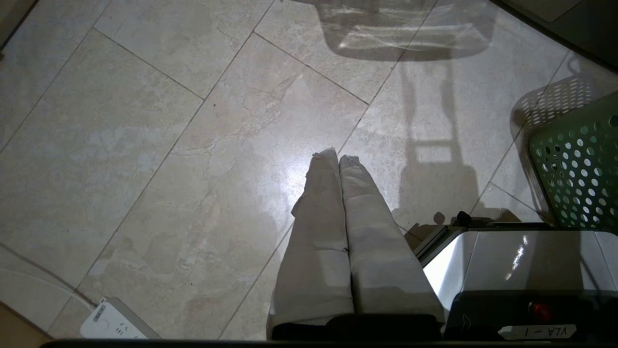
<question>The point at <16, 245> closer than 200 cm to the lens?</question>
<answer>yes</answer>
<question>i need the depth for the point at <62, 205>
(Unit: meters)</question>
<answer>0.748 m</answer>
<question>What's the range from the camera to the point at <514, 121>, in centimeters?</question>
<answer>75.6 cm</answer>
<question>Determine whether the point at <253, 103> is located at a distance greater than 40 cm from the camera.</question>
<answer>yes</answer>
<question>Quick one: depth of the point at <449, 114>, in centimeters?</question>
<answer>75.7 cm</answer>
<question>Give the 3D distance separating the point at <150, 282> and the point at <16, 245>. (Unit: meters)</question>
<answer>0.338 m</answer>
